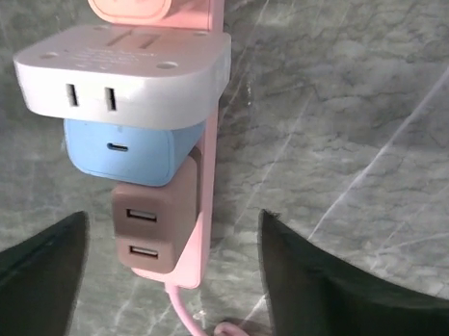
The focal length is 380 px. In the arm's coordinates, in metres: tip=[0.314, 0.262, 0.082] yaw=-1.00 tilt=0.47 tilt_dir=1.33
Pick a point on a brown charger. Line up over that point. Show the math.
Brown charger: at (148, 224)
Spot straight below the gripper: (171, 221)
Gap right in the picture ≈ -0.006 m
Gap up in the picture ≈ 0.002 m
Picture right, in the arm's axes = (cos(yaw), sin(yaw)) = (cos(-1.00), sin(-1.00)) = (0.540, -0.841)
Picture up, in the arm's axes = (-sin(yaw), cos(yaw)) = (0.841, 0.540)
Move = gap right * picture right + gap up * picture up = -0.006 * (0.540, -0.841) + 0.002 * (0.841, 0.540) = (-0.002, 0.006) m
Target = tip + move = (0.314, 0.262) + (-0.002, 0.006) = (0.312, 0.268) m
Length of the move = sqrt((-0.002)^2 + 0.006^2) = 0.006 m
Lined up to begin with (within 0.02 m)? 0.006 < 0.02, so yes
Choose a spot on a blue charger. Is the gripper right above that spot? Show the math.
Blue charger: at (119, 152)
Spot straight below the gripper: (171, 221)
Gap right in the picture ≈ -0.017 m
Gap up in the picture ≈ 0.030 m
Picture right, in the arm's axes = (cos(yaw), sin(yaw)) = (cos(-1.00), sin(-1.00)) = (0.540, -0.841)
Picture up, in the arm's axes = (-sin(yaw), cos(yaw)) = (0.841, 0.540)
Move = gap right * picture right + gap up * picture up = -0.017 * (0.540, -0.841) + 0.030 * (0.841, 0.540) = (0.016, 0.030) m
Target = tip + move = (0.314, 0.262) + (0.016, 0.030) = (0.330, 0.292) m
Length of the move = sqrt(0.016^2 + 0.030^2) = 0.034 m
Lined up (within 0.02 m)? 0.034 >= 0.02, so no
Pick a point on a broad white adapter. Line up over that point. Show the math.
Broad white adapter: at (121, 70)
Spot straight below the gripper: (171, 221)
Gap right in the picture ≈ -0.007 m
Gap up in the picture ≈ 0.063 m
Picture right, in the arm's axes = (cos(yaw), sin(yaw)) = (cos(-1.00), sin(-1.00)) = (0.540, -0.841)
Picture up, in the arm's axes = (-sin(yaw), cos(yaw)) = (0.841, 0.540)
Move = gap right * picture right + gap up * picture up = -0.007 * (0.540, -0.841) + 0.063 * (0.841, 0.540) = (0.049, 0.040) m
Target = tip + move = (0.314, 0.262) + (0.049, 0.040) = (0.363, 0.302) m
Length of the move = sqrt(0.049^2 + 0.040^2) = 0.063 m
Lined up to begin with (within 0.02 m)? 0.063 >= 0.02, so no
